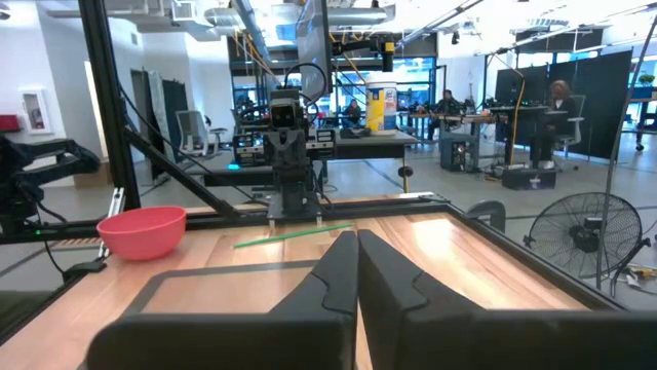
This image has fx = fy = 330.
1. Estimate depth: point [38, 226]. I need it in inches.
28.5 in
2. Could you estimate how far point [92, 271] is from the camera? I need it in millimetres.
561 mm
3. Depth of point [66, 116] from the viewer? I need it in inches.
195.5 in
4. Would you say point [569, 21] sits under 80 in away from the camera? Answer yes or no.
no
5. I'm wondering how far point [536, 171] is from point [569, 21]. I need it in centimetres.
279.7 cm
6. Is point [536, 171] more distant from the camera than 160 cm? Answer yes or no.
yes
